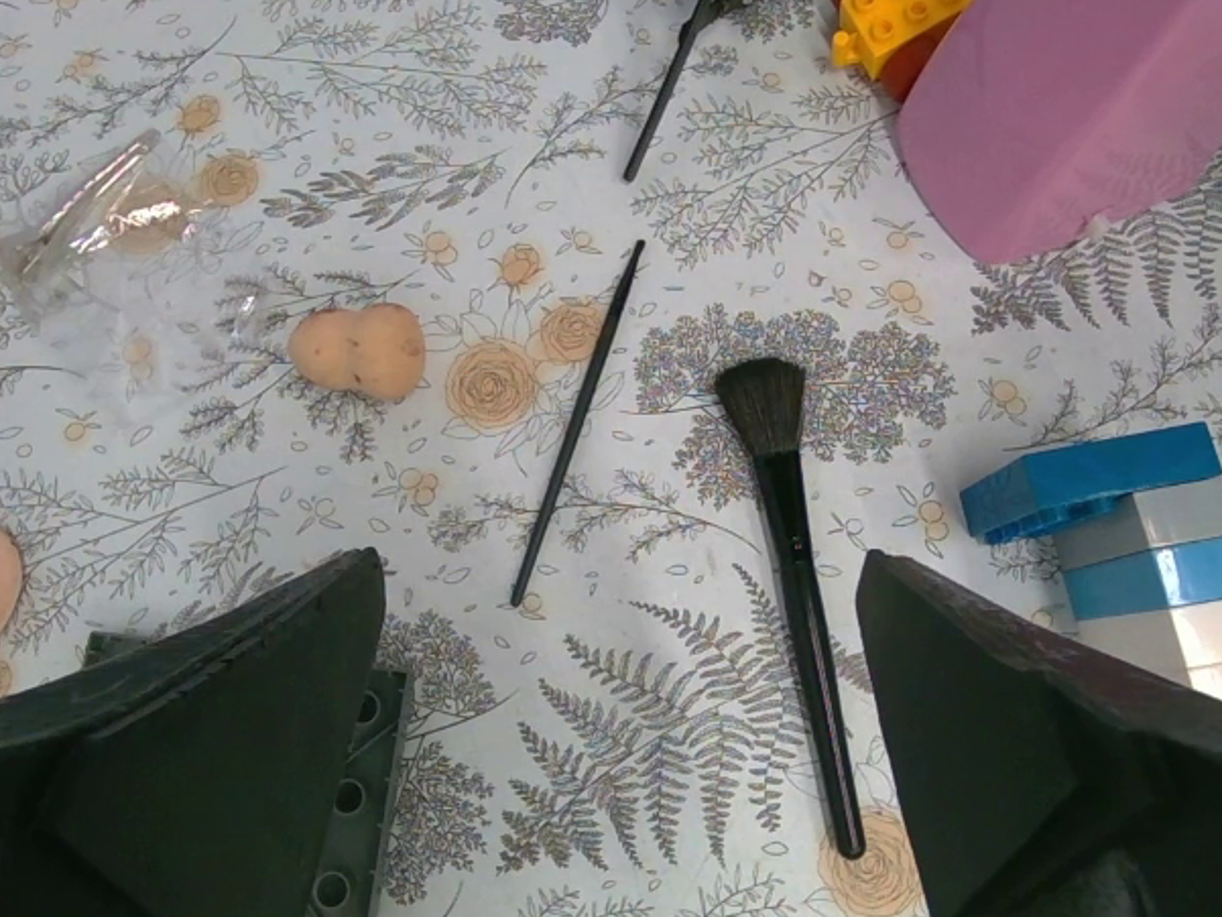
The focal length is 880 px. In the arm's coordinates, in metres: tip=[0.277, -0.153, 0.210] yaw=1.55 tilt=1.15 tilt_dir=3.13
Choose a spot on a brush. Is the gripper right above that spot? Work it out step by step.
Brush: pixel (787, 558)
Going straight down, the gripper lands at: (631, 653)
Offset right in the picture: about 0.060 m
Offset up in the picture: about 0.035 m
Picture right, in the arm's axes = (cos(yaw), sin(yaw)) = (cos(1.55), sin(1.55)) = (0.021, 1.000)
Picture up, in the arm's axes = (-sin(yaw), cos(yaw)) = (-1.000, 0.021)
Move = offset right * picture right + offset up * picture up = 0.060 * (0.021, 1.000) + 0.035 * (-1.000, 0.021) = (-0.034, 0.061) m
Target = tip + move = (0.277, -0.153) + (-0.034, 0.061) = (0.243, -0.092) m
Distance to move = sqrt((-0.034)^2 + 0.061^2) = 0.070 m
Lined up (within 0.02 m)? 0.070 >= 0.02, so no
